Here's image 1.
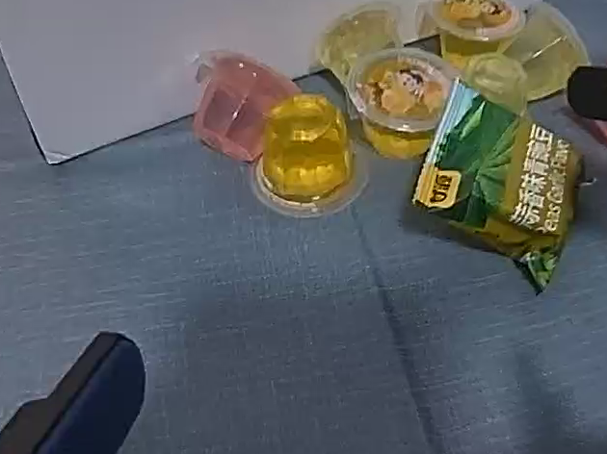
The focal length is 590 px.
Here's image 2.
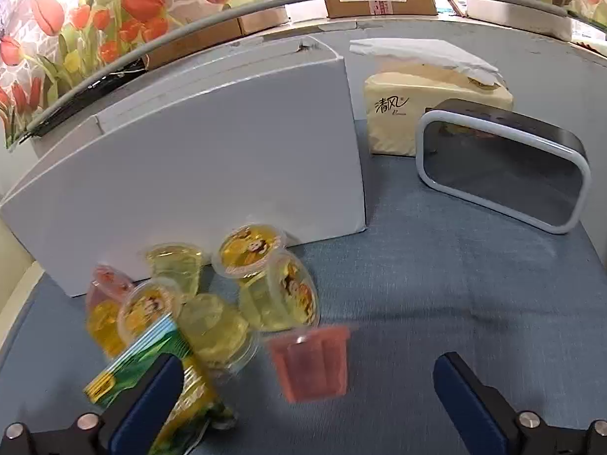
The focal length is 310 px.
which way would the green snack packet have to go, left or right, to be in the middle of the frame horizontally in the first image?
Left
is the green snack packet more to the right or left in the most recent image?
Left
